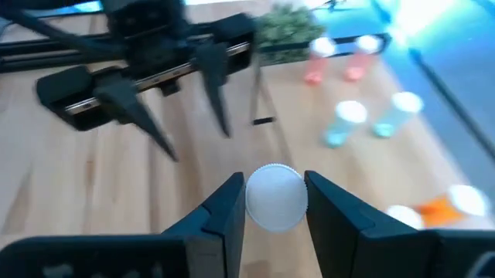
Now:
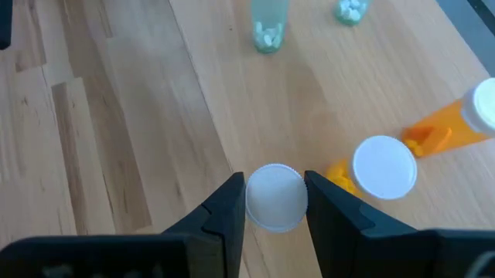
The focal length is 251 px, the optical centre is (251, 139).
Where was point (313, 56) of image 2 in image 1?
[359, 153]
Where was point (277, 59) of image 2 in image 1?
[338, 152]
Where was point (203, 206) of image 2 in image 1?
on the gripper
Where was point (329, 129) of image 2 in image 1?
[370, 199]
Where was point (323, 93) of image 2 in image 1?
[366, 176]
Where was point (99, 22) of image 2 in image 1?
[188, 99]
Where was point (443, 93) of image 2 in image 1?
[440, 187]
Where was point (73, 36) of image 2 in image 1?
[168, 106]
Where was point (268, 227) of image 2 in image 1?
moved
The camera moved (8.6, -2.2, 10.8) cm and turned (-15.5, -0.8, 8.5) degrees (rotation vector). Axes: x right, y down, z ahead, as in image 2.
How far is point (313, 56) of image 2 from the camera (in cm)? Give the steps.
In image 1: (359, 153)
Lens distortion: small
Corrected for the turn = (359, 153) rotated by (15.5, 0.8, -8.5) degrees = (362, 67)
Disparity in x = 362 - 313 = 49 px
Pixels from centre = 362 - 251 = 111 px
Depth = (focal length * move right - pixels from centre * move ahead) / disparity = (251 * 8.6 - 111 * 10.8) / 49 = (2158.6 - 1198.8) / 49 = 959.8 / 49 = 19.6 cm
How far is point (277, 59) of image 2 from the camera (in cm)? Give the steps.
In image 1: (338, 152)
Lens distortion: small
Corrected for the turn = (338, 152) rotated by (15.5, 0.8, -8.5) degrees = (340, 69)
Disparity in x = 340 - 277 = 63 px
Pixels from centre = 340 - 251 = 89 px
Depth = (focal length * move right - pixels from centre * move ahead) / disparity = (251 * 8.6 - 89 * 10.8) / 63 = (2158.6 - 961.2) / 63 = 1197.4 / 63 = 19.0 cm
